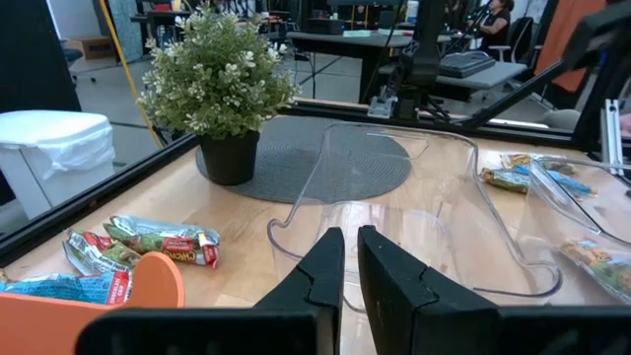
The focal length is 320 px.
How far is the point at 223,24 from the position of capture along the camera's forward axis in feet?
1.168

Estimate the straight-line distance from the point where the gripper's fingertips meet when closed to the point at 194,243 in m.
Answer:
0.244

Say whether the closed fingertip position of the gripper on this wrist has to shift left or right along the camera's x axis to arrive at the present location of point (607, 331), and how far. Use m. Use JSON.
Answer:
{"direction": "right", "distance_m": 0.023}

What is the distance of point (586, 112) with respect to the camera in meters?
0.639

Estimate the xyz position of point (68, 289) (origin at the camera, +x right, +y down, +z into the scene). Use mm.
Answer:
(-194, 84, 245)

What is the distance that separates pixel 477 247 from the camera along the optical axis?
369 millimetres

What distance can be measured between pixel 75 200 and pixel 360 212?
353 millimetres

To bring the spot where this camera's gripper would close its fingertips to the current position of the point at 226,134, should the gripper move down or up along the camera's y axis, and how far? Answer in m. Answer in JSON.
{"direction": "up", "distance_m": 0.076}

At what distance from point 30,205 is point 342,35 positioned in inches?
63.62

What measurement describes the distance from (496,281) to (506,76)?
1051mm

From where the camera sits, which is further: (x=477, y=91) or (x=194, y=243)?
(x=477, y=91)

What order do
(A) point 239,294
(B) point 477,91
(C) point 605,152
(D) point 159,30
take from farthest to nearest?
1. (D) point 159,30
2. (B) point 477,91
3. (C) point 605,152
4. (A) point 239,294

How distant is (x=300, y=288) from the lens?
0.065 meters

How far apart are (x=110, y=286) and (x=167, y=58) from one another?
0.791 ft

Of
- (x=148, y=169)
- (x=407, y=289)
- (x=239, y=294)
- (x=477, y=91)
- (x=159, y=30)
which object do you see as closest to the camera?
(x=407, y=289)

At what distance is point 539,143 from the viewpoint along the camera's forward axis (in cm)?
68.7

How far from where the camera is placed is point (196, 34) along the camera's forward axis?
1.143ft

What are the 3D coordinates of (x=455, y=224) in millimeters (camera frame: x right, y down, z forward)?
(177, 56, 408)

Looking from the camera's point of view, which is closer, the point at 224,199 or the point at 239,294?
the point at 239,294

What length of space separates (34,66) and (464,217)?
2.431 meters

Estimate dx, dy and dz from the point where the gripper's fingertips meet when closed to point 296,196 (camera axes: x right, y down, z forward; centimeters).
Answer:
(-4.1, 0.3, 34.1)

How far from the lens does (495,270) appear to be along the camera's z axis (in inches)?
13.22

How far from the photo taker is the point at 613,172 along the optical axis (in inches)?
22.16

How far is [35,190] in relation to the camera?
141.4 centimetres

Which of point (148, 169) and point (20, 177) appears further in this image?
point (20, 177)

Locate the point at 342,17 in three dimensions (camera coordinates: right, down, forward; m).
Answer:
(0.107, -0.716, 1.390)

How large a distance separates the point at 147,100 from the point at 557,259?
0.502 metres
